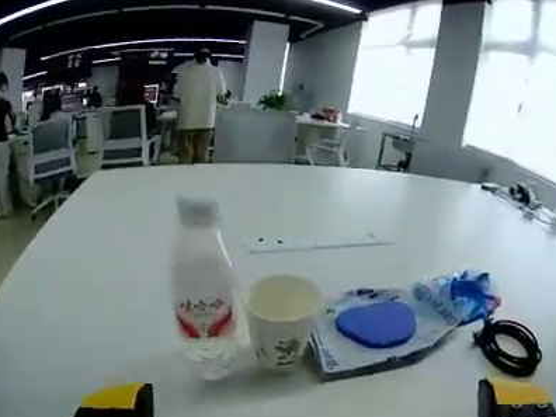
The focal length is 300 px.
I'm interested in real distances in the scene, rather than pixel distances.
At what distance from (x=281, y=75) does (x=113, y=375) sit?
6.053 m

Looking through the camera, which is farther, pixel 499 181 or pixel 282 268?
pixel 499 181

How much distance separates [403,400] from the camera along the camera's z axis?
0.742 ft

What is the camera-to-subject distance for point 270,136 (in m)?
1.654

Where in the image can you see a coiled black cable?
(508, 347)

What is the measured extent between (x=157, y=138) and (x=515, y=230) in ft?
9.278

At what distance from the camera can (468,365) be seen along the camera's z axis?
0.264m

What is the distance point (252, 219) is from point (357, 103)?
13.746 ft

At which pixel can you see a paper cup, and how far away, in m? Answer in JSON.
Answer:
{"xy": [282, 322], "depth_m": 0.226}

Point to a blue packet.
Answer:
[458, 296]

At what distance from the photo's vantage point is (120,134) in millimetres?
2274

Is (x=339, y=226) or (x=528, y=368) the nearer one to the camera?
(x=528, y=368)

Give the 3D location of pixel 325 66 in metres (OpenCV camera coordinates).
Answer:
(0.793, -2.699, 5.087)

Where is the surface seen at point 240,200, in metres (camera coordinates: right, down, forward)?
(-0.088, -0.021, 0.702)

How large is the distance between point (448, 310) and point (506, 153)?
2554mm

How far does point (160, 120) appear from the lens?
107.91 inches

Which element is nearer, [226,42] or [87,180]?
[87,180]

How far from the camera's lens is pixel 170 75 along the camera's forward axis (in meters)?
3.038

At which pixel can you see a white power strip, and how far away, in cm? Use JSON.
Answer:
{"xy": [315, 242], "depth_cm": 53.6}

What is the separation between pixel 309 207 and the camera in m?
0.705

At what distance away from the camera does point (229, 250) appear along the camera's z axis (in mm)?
481

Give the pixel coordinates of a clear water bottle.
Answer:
[202, 289]
